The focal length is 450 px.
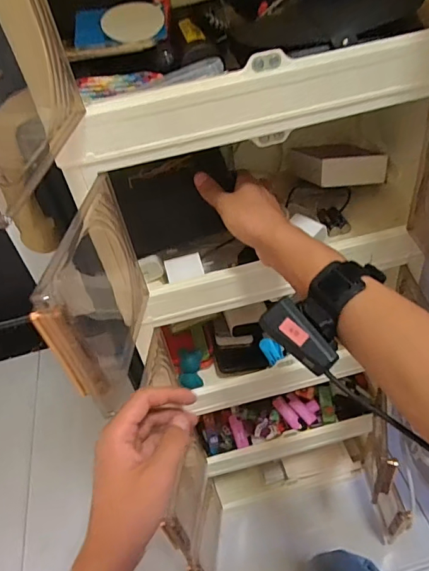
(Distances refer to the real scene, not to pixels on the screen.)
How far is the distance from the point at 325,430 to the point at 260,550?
0.285 meters

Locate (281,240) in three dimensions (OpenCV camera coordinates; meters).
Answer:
(0.059, -0.040, 0.395)

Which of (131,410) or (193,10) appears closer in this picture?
(131,410)

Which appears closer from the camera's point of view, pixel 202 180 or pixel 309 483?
pixel 202 180

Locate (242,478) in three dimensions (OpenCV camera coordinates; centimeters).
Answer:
(5.9, 40.5, 93.6)

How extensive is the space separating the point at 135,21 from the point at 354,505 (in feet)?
2.926

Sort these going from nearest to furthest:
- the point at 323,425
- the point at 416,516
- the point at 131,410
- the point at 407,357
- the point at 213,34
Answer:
the point at 407,357 < the point at 131,410 < the point at 213,34 < the point at 323,425 < the point at 416,516

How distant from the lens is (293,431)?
0.768 m

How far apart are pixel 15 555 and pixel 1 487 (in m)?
0.149

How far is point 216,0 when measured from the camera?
0.473 metres

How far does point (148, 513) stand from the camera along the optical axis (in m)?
0.318

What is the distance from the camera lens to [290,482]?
0.908 metres

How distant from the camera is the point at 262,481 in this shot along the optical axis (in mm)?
933

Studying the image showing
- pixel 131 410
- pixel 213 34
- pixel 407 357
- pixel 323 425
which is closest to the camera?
pixel 407 357

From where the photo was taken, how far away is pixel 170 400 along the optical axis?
1.234 ft

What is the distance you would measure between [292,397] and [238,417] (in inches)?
4.02

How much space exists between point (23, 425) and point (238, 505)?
1.845ft

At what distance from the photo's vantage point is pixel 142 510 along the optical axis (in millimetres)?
317

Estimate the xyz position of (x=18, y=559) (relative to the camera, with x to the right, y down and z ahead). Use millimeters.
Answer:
(-412, 578, 941)

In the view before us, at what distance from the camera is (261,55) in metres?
0.356

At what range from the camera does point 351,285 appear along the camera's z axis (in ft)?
1.182

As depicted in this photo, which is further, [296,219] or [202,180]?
[296,219]

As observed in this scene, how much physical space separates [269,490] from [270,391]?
14.62 inches
